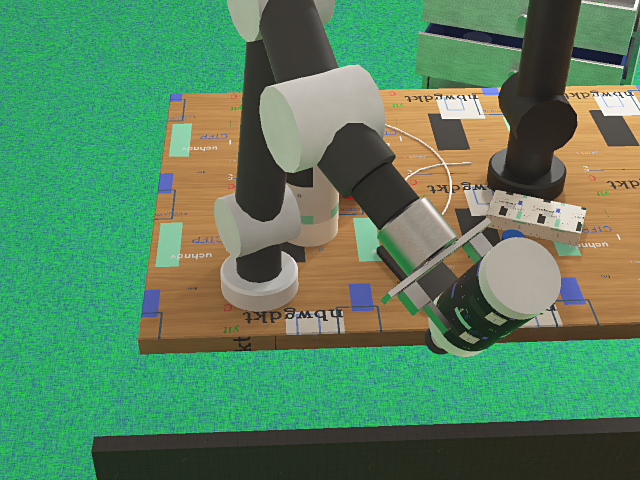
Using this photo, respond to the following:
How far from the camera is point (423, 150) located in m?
1.630

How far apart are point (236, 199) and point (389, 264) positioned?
26.4 cm

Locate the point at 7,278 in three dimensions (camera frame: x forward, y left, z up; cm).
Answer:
(268.9, 85.8, -10.6)

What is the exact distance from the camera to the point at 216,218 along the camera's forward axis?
1.281 metres

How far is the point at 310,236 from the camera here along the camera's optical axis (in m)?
1.408

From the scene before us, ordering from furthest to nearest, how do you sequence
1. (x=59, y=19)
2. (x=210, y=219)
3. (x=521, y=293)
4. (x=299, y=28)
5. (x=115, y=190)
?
(x=59, y=19), (x=115, y=190), (x=210, y=219), (x=299, y=28), (x=521, y=293)

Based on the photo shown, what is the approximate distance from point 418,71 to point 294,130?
191.6 centimetres

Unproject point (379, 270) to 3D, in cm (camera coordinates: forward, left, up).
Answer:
(137.7, -8.4, -4.3)

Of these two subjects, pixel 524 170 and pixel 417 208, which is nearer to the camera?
pixel 417 208

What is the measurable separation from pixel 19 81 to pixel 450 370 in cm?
204.3

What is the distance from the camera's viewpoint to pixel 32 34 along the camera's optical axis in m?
3.890

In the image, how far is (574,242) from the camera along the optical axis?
56.03 inches

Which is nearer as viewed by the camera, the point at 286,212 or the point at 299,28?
the point at 299,28

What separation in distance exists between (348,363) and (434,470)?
55.78 inches

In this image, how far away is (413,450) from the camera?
3.294ft

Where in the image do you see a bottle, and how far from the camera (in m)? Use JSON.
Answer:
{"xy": [495, 297], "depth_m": 0.761}

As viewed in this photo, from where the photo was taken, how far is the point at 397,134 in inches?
65.72

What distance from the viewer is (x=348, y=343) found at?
128.8cm
